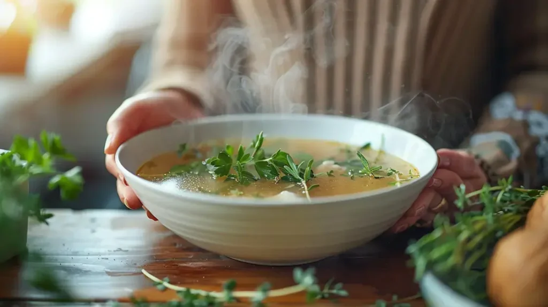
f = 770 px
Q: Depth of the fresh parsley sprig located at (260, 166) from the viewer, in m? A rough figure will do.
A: 0.55 m
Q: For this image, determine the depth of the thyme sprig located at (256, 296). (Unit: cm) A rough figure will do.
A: 49 cm
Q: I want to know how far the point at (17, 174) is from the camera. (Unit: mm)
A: 532 mm
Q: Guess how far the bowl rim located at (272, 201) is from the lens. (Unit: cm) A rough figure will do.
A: 46 cm
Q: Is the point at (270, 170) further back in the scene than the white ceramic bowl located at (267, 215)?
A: yep
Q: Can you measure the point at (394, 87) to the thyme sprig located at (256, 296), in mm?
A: 353 mm
